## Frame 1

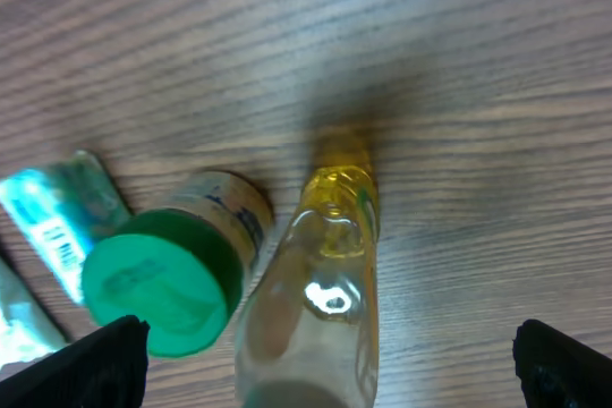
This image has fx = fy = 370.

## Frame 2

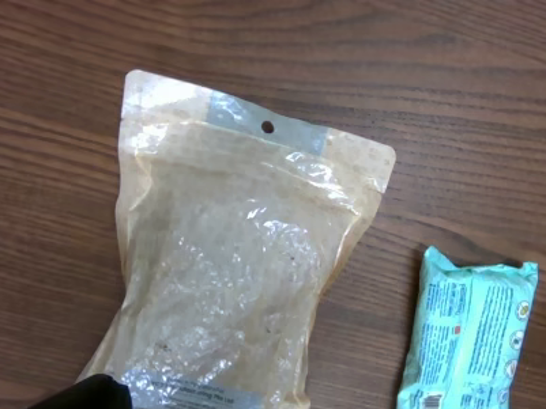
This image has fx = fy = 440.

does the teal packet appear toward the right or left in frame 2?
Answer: right
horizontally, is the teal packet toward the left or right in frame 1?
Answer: left
